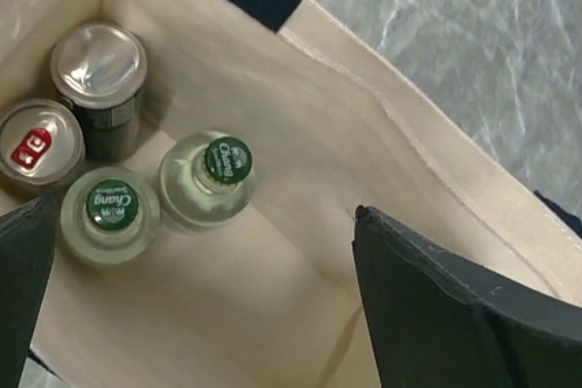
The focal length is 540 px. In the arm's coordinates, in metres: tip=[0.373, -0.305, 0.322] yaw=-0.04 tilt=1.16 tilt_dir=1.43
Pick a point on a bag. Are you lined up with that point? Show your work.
Bag: at (239, 325)
Where the gripper would land if lowered vertically: (137, 267)
Gap right in the picture ≈ 0.086 m
Gap up in the picture ≈ -0.046 m
Picture right, in the arm's axes = (cos(yaw), sin(yaw)) = (cos(-0.04), sin(-0.04)) = (0.999, -0.040)
Picture up, in the arm's axes = (-sin(yaw), cos(yaw)) = (0.040, 0.999)
Move = gap right * picture right + gap up * picture up = 0.086 * (0.999, -0.040) + (-0.046) * (0.040, 0.999) = (0.084, -0.049) m
Target = tip + move = (0.373, -0.305) + (0.084, -0.049) = (0.457, -0.354) m
Length of the move = sqrt(0.084^2 + (-0.049)^2) = 0.097 m
Lined up (within 0.02 m)? 0.097 >= 0.02, so no
